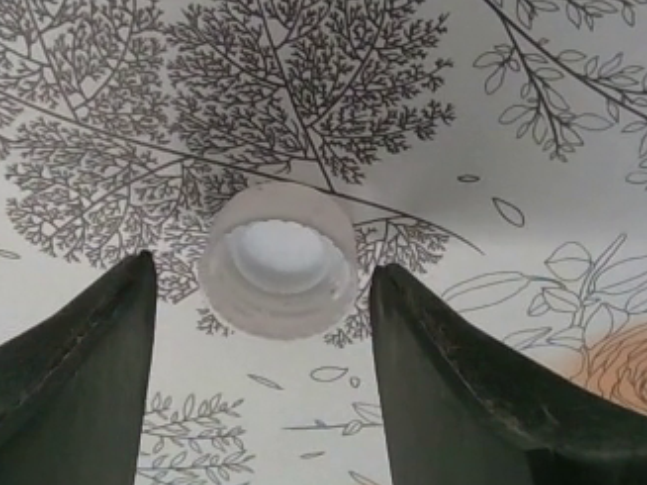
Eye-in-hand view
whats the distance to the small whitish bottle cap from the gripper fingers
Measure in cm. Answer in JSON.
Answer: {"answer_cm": 0.6}
